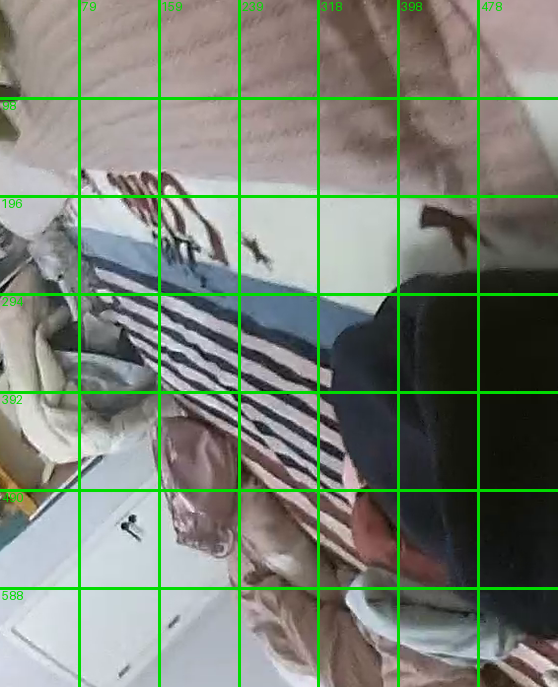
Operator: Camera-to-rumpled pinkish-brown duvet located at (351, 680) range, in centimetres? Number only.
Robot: 100.8
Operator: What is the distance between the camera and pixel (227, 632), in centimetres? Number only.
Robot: 353.3
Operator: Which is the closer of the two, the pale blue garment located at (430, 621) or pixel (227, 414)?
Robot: pale blue garment located at (430, 621)
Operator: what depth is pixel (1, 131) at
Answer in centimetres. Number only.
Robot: 42.1
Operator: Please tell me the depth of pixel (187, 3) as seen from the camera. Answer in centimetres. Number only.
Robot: 17.2
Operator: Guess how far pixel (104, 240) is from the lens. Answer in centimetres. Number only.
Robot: 94.8
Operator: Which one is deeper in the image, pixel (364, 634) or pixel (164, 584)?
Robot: pixel (164, 584)
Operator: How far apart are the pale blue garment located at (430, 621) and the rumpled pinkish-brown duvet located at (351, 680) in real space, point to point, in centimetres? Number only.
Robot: 63.3
